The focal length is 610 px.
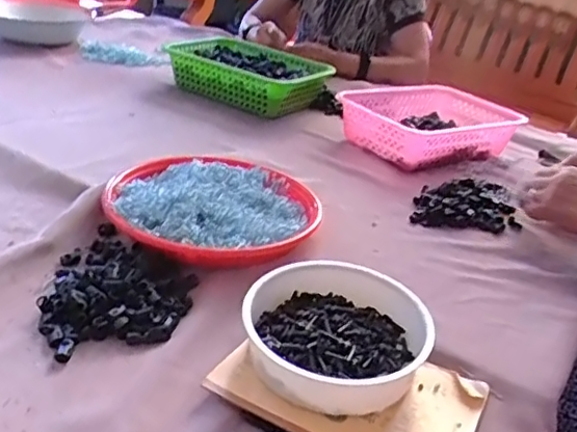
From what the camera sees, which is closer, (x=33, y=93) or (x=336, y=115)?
(x=33, y=93)

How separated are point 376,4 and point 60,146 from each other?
0.91m

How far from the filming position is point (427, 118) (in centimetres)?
118.0

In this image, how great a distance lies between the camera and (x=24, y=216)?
2.351ft

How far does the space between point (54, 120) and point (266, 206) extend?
394 mm

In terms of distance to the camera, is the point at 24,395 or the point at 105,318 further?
the point at 105,318

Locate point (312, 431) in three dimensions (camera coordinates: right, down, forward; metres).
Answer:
(0.018, 0.166, 0.471)

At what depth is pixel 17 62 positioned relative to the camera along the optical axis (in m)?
1.18

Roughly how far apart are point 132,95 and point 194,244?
0.53 m

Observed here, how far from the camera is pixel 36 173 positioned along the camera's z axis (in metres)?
0.79

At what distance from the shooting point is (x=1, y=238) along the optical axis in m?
0.68

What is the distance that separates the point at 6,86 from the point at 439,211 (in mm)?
775

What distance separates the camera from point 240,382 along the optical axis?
0.51 meters

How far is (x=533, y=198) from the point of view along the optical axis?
2.738 ft

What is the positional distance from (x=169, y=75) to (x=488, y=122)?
2.090 ft

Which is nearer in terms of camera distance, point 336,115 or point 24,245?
point 24,245

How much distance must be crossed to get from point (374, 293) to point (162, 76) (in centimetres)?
82.7

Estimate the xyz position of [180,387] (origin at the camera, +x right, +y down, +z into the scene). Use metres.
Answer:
(-0.090, 0.143, 0.509)

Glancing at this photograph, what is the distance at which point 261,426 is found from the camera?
0.48 metres

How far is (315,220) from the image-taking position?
2.386 feet

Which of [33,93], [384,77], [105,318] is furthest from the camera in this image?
[384,77]

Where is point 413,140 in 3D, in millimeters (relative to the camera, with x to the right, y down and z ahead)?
(195, -118, 952)

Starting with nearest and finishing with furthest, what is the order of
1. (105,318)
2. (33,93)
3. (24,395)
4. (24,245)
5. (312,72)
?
(24,395) < (105,318) < (24,245) < (33,93) < (312,72)
